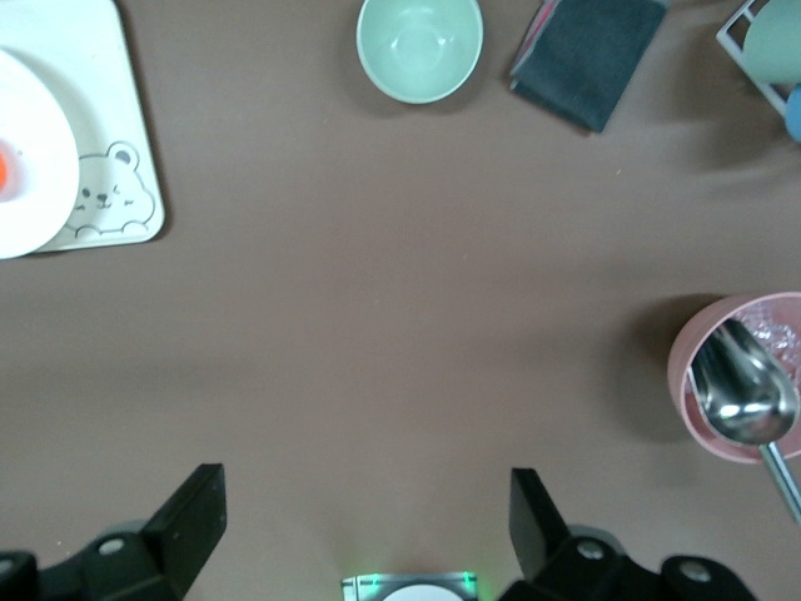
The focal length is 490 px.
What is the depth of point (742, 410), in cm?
54.2
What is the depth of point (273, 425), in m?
0.62
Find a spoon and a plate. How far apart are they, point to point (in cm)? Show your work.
Spoon: at (746, 395), depth ~ 53.9 cm
Plate: at (38, 140), depth ~ 53.3 cm
Gap across the image ~ 84.1 cm
Depth gap = 53.9 - 53.3 = 0.6 cm
Total distance = sqrt(gap across the image**2 + depth gap**2) = sqrt(84.1**2 + 0.6**2) = 84.1 cm
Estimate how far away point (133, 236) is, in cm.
55.9
